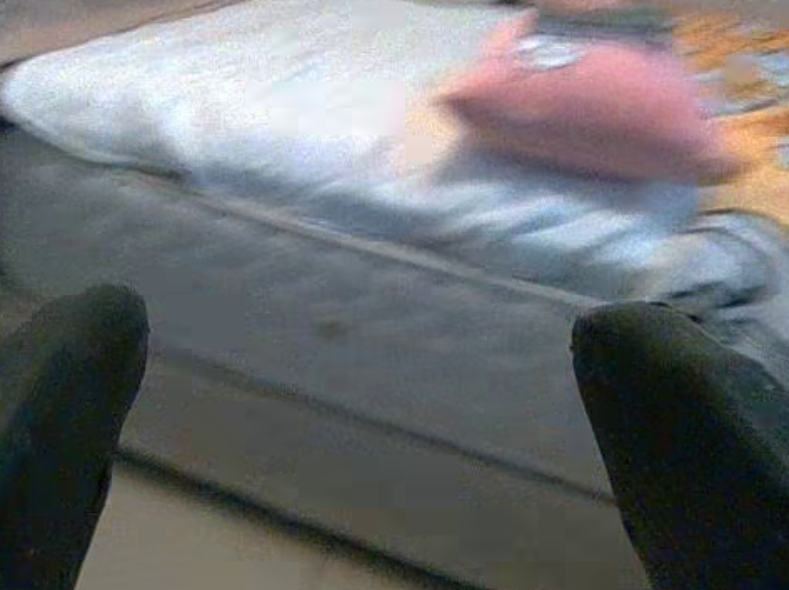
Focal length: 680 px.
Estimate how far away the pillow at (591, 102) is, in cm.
62.7
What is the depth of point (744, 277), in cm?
61.0
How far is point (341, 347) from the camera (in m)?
0.798
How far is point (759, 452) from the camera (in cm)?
6.2
